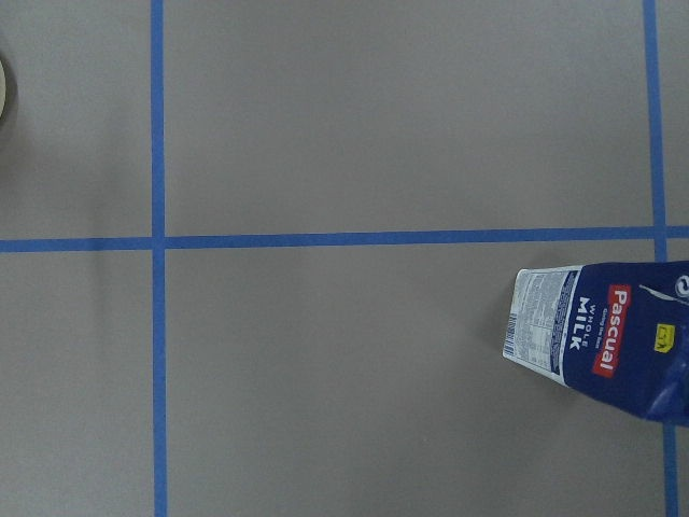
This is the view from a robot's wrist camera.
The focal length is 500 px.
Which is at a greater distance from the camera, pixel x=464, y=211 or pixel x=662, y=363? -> pixel x=464, y=211
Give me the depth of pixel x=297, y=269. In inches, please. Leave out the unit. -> 15.8
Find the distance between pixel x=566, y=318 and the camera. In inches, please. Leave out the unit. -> 11.6
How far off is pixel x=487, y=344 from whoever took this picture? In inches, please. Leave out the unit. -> 15.7
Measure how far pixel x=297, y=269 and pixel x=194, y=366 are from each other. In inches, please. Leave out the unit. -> 4.4
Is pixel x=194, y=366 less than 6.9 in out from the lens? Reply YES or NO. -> NO
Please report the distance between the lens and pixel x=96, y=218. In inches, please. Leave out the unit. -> 15.8
